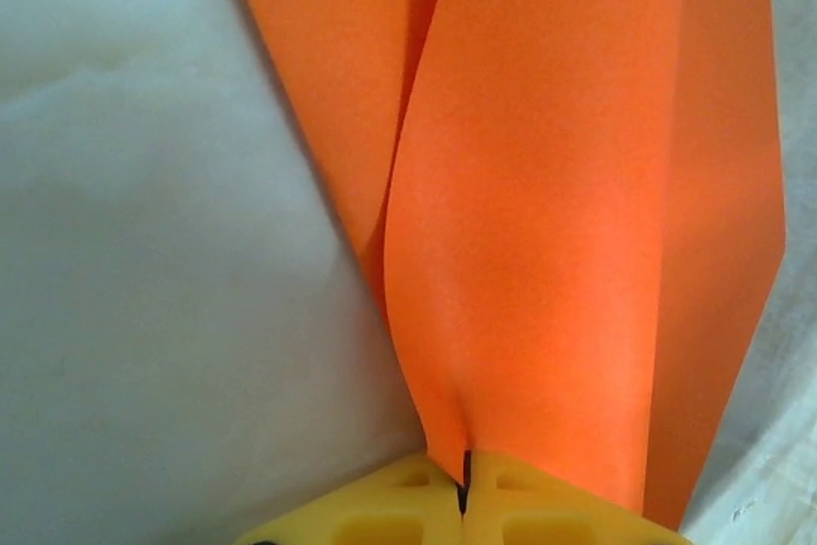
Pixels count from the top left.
Operator: Quick one: lateral offset from the jaws to the creased orange-red sheet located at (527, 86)? Reply in plain English.
Robot: The lateral shift required before the jaws line up with the creased orange-red sheet is 0.8 cm right.
Operator: Along the tool's pointing axis, how far past the tip is the creased orange-red sheet? Reply in plain English.
Robot: The forward distance from the fingertips along the gripper's pointing direction to the creased orange-red sheet is 1.0 cm.
Operator: In this wrist-cam shot, should you move up or down to point straight at the creased orange-red sheet? Reply in plain English.
Robot: As shown by the wrist cam, the gripper reaches the creased orange-red sheet in aim by moving up.
